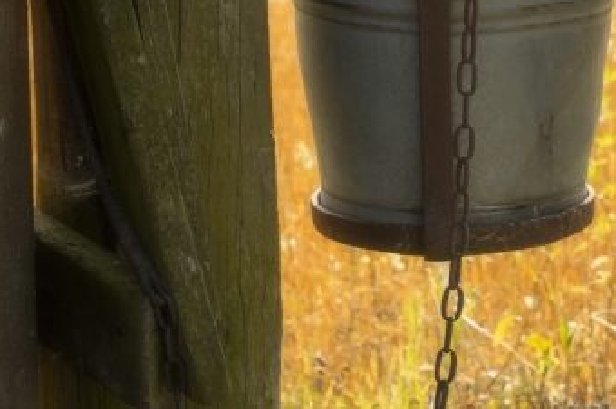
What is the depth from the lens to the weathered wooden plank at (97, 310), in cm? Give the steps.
Opposite edges: (36, 212), (158, 408)
True size parallel to the image plane ≈ 24.4 cm
Size in the image = √((158 - 36)² + (408 - 212)²) = 231 px
Focal length ≈ 4020 px
Distance from the camera = focal length · true size / size in the image = 4020 · 24.4 / 231 = 424.6 cm
